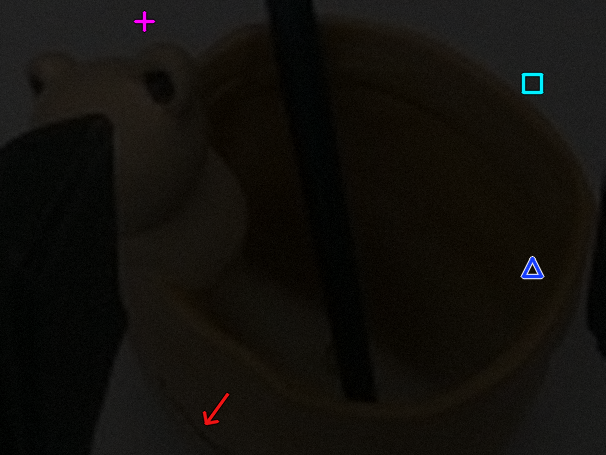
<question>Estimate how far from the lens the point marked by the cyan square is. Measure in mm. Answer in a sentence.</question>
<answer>The point marked by the cyan square has a depth from the camera of 269 millimeters.</answer>
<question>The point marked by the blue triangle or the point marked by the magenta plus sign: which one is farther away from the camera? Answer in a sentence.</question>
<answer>Looking at the point marked by the blue triangle and the point marked by the magenta plus sign, the one further back is the point marked by the magenta plus sign.</answer>
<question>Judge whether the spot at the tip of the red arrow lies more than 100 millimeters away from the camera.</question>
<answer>Yes.</answer>
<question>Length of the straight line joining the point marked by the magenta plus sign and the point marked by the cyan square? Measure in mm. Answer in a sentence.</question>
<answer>The distance from the point marked by the magenta plus sign to the point marked by the cyan square is 108 millimeters.</answer>
